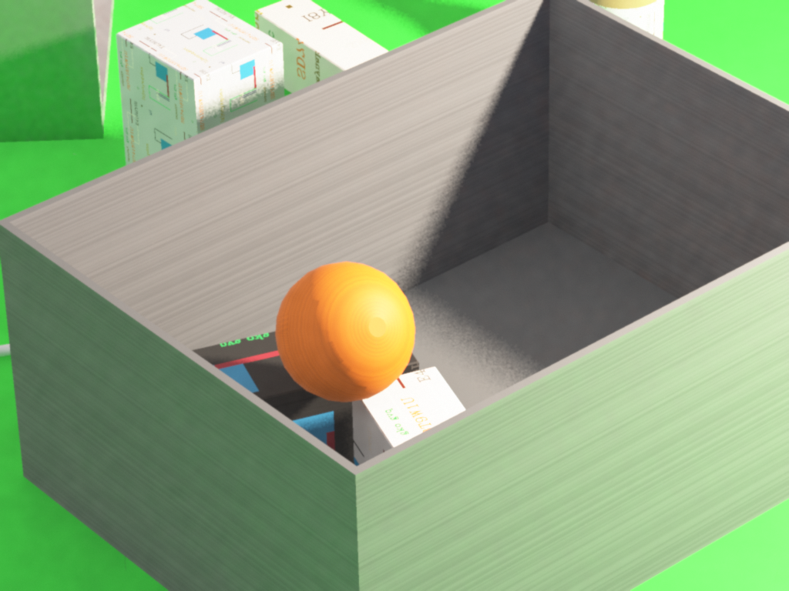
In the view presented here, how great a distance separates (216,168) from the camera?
1.81m

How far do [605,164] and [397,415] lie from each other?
1.013ft

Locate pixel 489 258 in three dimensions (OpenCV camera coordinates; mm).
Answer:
(58, -23, 1992)

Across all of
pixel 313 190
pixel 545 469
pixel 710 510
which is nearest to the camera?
pixel 545 469

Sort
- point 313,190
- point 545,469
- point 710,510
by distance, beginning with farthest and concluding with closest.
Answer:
1. point 313,190
2. point 710,510
3. point 545,469

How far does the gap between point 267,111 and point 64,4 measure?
0.977 ft

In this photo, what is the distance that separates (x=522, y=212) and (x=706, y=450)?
328 millimetres

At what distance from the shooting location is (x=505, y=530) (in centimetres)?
163.1

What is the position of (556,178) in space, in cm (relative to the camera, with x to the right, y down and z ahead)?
(10.0, -7.2, 200.1)

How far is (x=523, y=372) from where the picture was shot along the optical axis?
1.89 metres

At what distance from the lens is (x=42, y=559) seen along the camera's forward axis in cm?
175.9

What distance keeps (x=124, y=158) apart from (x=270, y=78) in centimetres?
15.7

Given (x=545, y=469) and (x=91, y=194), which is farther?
(x=91, y=194)

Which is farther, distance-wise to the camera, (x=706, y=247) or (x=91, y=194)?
(x=706, y=247)

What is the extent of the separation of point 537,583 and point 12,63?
0.61m

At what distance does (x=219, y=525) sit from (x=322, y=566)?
88mm

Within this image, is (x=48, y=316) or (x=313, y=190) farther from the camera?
(x=313, y=190)

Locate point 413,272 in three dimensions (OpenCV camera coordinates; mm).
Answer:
(11, -14, 1961)

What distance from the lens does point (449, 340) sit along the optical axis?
6.297 ft

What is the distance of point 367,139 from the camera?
74.16 inches

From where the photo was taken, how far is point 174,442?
1.67 meters

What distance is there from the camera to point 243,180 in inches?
72.07

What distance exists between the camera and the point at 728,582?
68.12 inches
